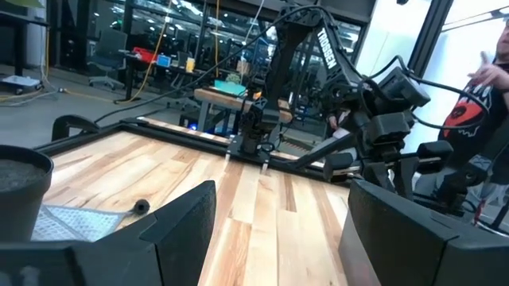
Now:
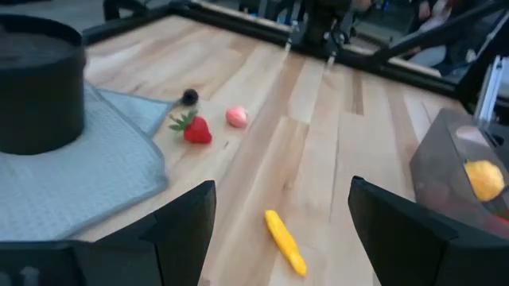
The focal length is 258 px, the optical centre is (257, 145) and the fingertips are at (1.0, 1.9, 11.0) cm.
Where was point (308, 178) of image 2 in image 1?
[255, 274]
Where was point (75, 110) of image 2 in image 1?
[25, 230]
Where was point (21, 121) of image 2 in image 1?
out of view
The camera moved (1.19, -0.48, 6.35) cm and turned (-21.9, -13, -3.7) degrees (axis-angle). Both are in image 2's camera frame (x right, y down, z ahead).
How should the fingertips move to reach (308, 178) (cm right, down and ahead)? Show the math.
Same point in image 1: (255, 274)
Lens distortion: small
Corrected for the turn = (255, 274) rotated by (21.9, 13, 3.7) degrees = (308, 169)
Parallax in y = 169 - 178 = -9 px, too small to triangulate
Depth: about 31.5 cm
Right of the camera = (x - centre x) * depth / focal length = (308 - 257) * 31.5 / 258 = 6.2 cm
Down from the camera = (y - centre y) * depth / focal length = (178 - 145) * 31.5 / 258 = 4.0 cm
From the fingertips = (right, down, depth) - fingertips = (6.2, 4.0, 31.5) - (1.0, 1.9, 11.0) = (5.2, 2.1, 20.5) cm
Would the fingertips close on that exact spot? no
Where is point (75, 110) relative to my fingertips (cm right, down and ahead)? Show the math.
Same point in image 1: (25, 230)
Lens distortion: small
Corrected for the turn = (25, 230) rotated by (21.9, 13, 3.7) degrees = (119, 113)
Parallax in x = 119 - 75 = 44 px
Pixels from centre = 119 - 257 = -138 px
Depth = (focal length * move right - pixels from centre * move ahead) / parallax = (258 * 1.19 - (-138) * 6.35) / 44 = (307.02 - (-876.3)) / 44 = 1183.32 / 44 = 26.9 cm
Right of the camera: about -19.2 cm
Down from the camera: about -3.7 cm
From the fingertips = (right, down, depth) - fingertips = (-19.2, -3.7, 26.9) - (1.0, 1.9, 11.0) = (-20.2, -5.6, 15.9) cm
Would the fingertips close on that exact spot? no
